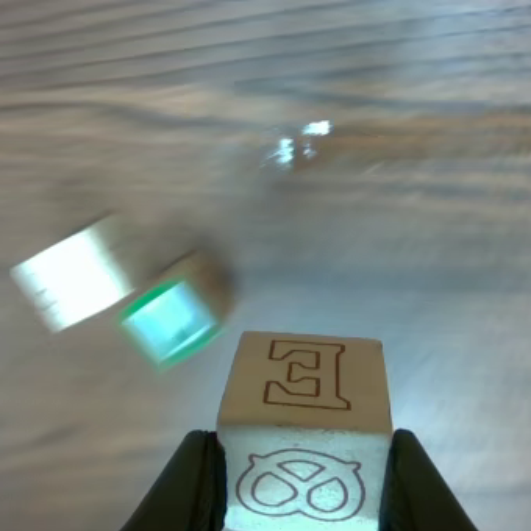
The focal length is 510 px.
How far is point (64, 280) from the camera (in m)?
0.20
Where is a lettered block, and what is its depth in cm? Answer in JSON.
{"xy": [303, 414], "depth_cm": 8.7}
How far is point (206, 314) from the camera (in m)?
0.20
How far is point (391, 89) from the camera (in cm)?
18.4
